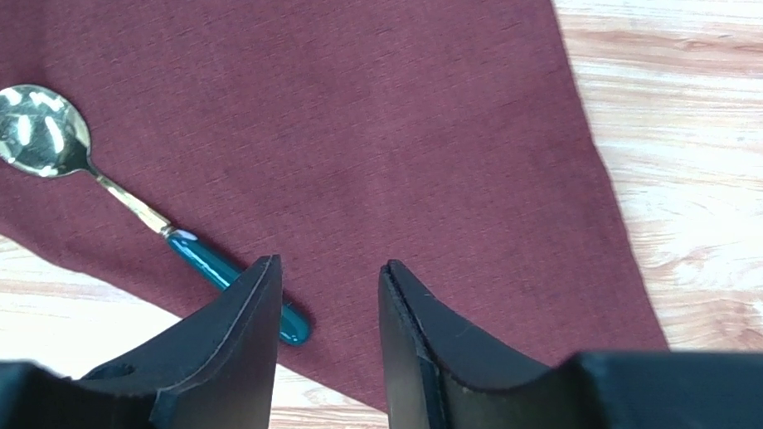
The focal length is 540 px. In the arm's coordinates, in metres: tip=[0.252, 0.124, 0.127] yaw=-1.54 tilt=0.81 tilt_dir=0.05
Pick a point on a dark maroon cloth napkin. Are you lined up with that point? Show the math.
Dark maroon cloth napkin: pixel (305, 61)
Spot straight below the gripper: (337, 228)
Gap right in the image ≈ -0.014 m
Gap up in the image ≈ 0.079 m
Image right, in the arm's axes = (cos(yaw), sin(yaw)) = (cos(-1.54), sin(-1.54)) = (0.031, -1.000)
Image up, in the arm's axes = (-sin(yaw), cos(yaw)) = (1.000, 0.031)
Move = gap right · image right + gap up · image up = -0.014 · (0.031, -1.000) + 0.079 · (1.000, 0.031) = (0.079, 0.016) m
Target = tip + move = (0.252, 0.124) + (0.079, 0.016) = (0.331, 0.140) m
Length of the move = √(0.079² + 0.016²) = 0.081 m
Lined up (within 0.02 m)? 0.081 ≥ 0.02, so no
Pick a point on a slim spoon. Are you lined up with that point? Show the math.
Slim spoon: pixel (36, 124)
Spot straight below the gripper: (337, 228)
Gap right in the image ≈ -0.145 m
Gap up in the image ≈ 0.053 m
Image right, in the arm's axes = (cos(yaw), sin(yaw)) = (cos(-1.54), sin(-1.54)) = (0.031, -1.000)
Image up, in the arm's axes = (-sin(yaw), cos(yaw)) = (1.000, 0.031)
Move = gap right · image right + gap up · image up = -0.145 · (0.031, -1.000) + 0.053 · (1.000, 0.031) = (0.049, 0.147) m
Target = tip + move = (0.252, 0.124) + (0.049, 0.147) = (0.301, 0.271) m
Length of the move = √(0.049² + 0.147²) = 0.155 m
Lined up (within 0.02 m)? 0.155 ≥ 0.02, so no
